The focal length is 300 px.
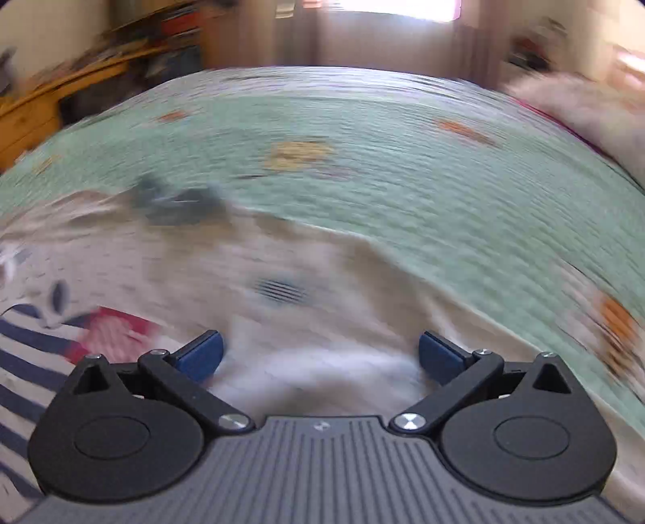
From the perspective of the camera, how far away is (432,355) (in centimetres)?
11.8

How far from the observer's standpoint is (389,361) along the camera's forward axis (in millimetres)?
135

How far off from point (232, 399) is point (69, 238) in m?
0.245

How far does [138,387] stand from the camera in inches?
2.85

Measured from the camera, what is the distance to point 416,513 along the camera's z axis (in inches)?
1.27

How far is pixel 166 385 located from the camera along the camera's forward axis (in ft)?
0.215

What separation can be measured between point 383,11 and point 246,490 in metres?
2.436

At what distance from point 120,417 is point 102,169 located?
44.8cm

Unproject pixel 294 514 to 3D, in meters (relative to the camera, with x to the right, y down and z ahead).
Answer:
(-0.004, 0.038, 0.033)

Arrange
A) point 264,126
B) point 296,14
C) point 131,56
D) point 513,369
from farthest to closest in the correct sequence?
point 296,14, point 131,56, point 264,126, point 513,369

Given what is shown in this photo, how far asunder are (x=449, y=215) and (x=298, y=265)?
0.469 ft

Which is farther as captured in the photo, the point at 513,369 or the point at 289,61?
the point at 289,61

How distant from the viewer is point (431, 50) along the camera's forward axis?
64.57 inches

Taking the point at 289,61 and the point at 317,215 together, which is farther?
the point at 289,61

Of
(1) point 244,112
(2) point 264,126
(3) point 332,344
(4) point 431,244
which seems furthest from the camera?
(1) point 244,112

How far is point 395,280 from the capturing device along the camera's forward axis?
17.8 cm

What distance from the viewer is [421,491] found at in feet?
0.118

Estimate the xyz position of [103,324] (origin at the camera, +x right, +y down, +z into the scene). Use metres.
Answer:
(-0.137, 0.039, 0.149)

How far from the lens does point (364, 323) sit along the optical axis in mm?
155

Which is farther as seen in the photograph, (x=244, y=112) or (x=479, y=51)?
(x=479, y=51)

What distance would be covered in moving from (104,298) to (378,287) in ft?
0.598

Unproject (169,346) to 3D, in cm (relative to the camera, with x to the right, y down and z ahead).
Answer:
(-8.3, 4.5, 14.3)

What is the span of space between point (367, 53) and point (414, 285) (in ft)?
7.247
